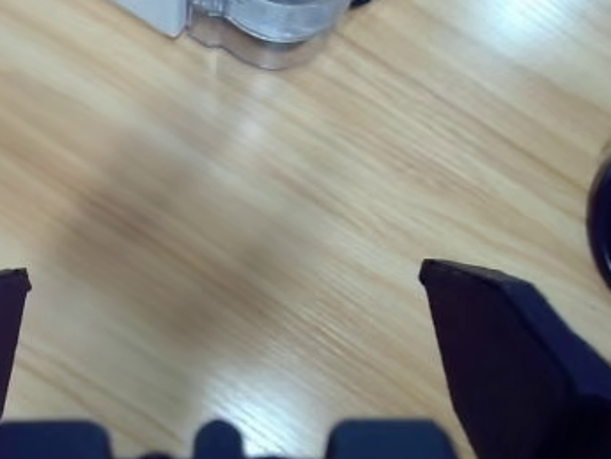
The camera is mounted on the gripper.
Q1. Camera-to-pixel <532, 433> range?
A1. 8.5 cm

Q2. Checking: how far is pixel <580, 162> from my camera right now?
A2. 31.4 cm

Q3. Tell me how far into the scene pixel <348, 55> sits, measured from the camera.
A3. 29.7 cm

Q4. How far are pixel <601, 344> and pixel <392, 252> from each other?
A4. 11.9 cm

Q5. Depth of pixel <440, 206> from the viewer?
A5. 29.1 cm

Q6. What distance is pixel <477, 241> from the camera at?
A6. 29.2 cm

